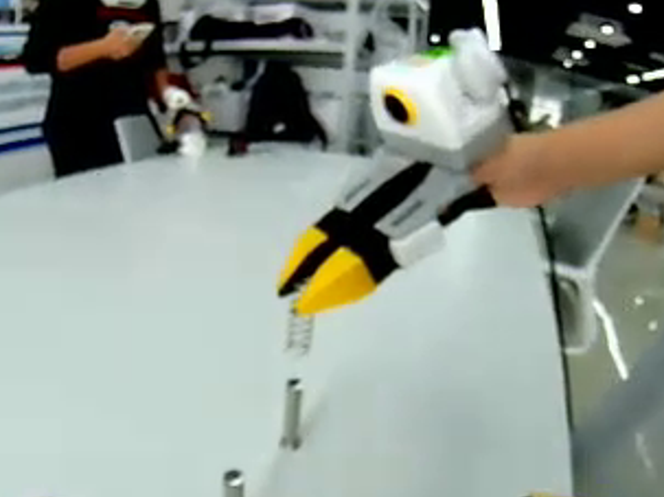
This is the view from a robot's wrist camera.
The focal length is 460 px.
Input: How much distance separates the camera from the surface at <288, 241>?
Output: Roughly 0.758 metres.
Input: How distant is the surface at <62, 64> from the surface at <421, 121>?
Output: Roughly 1.362 metres in a straight line.
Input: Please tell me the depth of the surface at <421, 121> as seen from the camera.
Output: Looks like 0.268 metres.
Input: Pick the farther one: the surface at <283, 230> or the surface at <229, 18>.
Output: That would be the surface at <229, 18>.
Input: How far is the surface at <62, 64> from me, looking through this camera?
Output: I'd say 1.183 metres.
